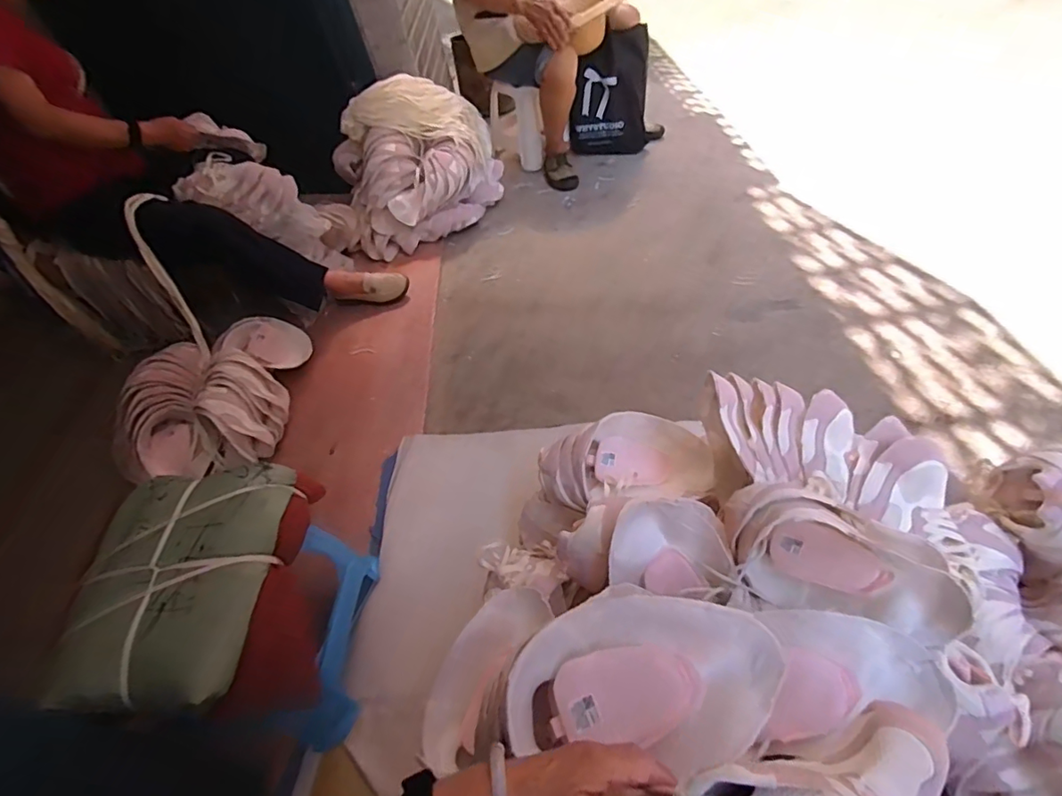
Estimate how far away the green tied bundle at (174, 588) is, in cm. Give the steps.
Endpoints: (43, 705), (297, 474)
Actual size: about 44.3 cm
Apparent size = sqrt((297 - 43)^2 + (705 - 474)^2) = 343 px
Focal length: about 530 px
Depth = focal length * actual size / apparent size = 530 * 44.3 / 343 = 68.5 cm
